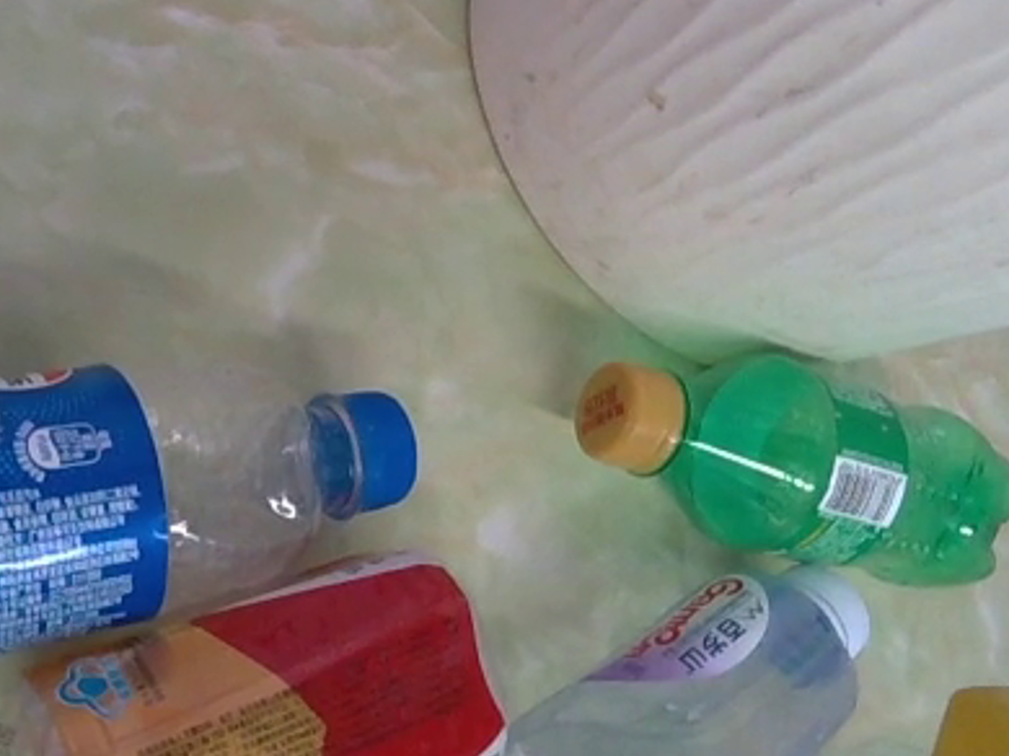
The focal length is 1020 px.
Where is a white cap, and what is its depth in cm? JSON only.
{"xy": [826, 589], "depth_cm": 30.0}
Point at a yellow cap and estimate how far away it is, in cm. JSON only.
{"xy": [632, 407], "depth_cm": 28.2}
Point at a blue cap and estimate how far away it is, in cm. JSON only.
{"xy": [384, 433], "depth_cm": 24.7}
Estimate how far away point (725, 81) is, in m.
0.25
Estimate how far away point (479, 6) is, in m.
0.34
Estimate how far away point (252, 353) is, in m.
0.28
